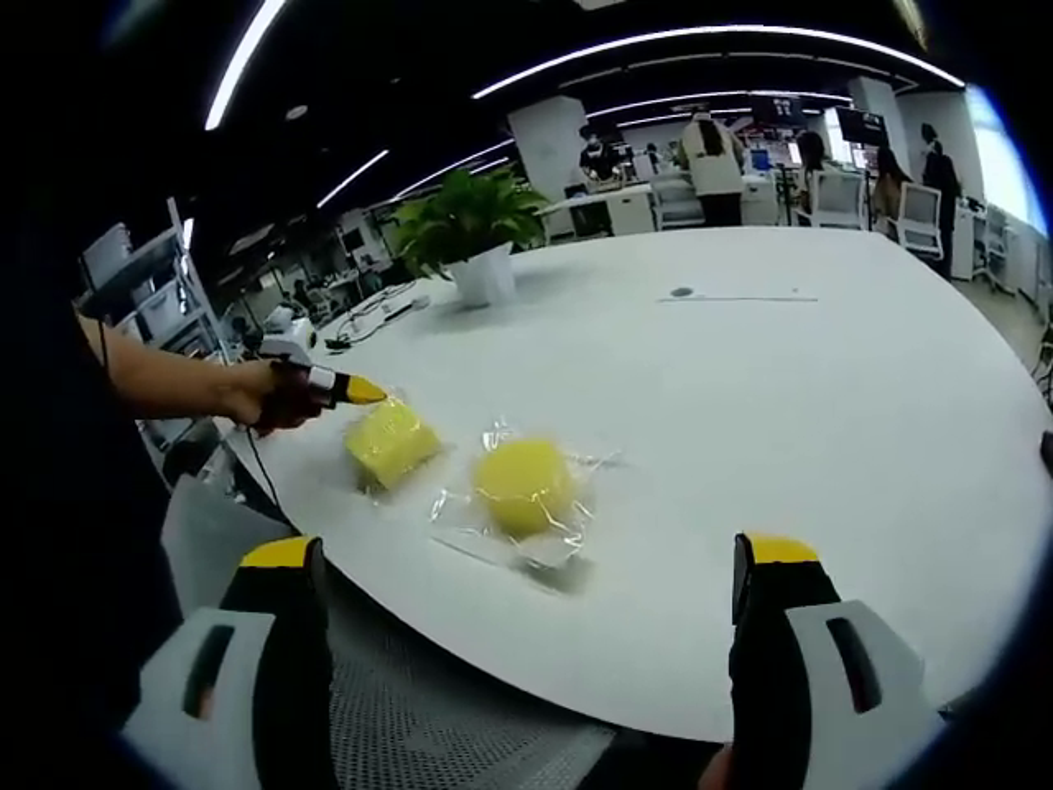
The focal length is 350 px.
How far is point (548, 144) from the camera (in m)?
4.45
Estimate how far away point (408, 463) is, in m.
0.37
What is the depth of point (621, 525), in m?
0.24
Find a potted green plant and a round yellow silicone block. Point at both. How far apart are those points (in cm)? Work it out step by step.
Potted green plant: pixel (458, 234), depth: about 69.6 cm
Round yellow silicone block: pixel (524, 484), depth: about 25.8 cm
Gap across the image: about 43.8 cm
Depth gap = 69.6 - 25.8 = 43.8 cm
Distance = sqrt(gap across the image^2 + depth gap^2) = sqrt(43.8^2 + 43.8^2) = 61.9 cm
